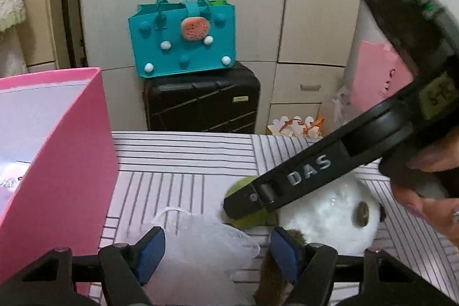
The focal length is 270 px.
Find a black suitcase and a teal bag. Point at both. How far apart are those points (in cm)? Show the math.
Black suitcase: pixel (202, 101), depth ≈ 75.2 cm
Teal bag: pixel (182, 42), depth ≈ 67.4 cm
Gap in the image plane ≈ 16.0 cm
Depth gap = 75.2 − 67.4 = 7.8 cm
Distance = √(gap in the image plane² + depth gap²) = √(16.0² + 7.8²) = 17.8 cm
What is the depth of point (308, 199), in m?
0.165
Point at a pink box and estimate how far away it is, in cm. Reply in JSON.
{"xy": [61, 171], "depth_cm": 13.5}
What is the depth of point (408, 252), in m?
0.197
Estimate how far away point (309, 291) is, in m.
0.066
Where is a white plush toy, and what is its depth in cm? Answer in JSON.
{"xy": [336, 216], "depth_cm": 15.7}
